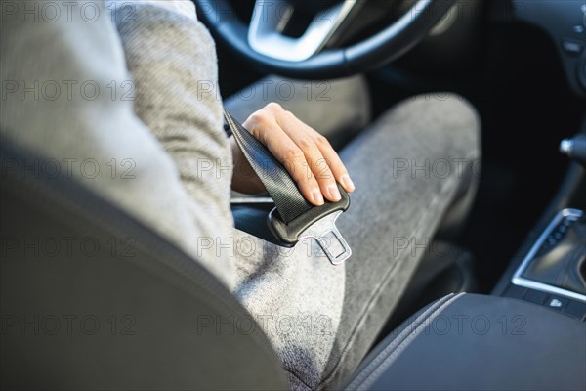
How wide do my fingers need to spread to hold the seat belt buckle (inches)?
2.6
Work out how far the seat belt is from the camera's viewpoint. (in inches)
36.3
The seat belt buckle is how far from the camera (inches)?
36.9
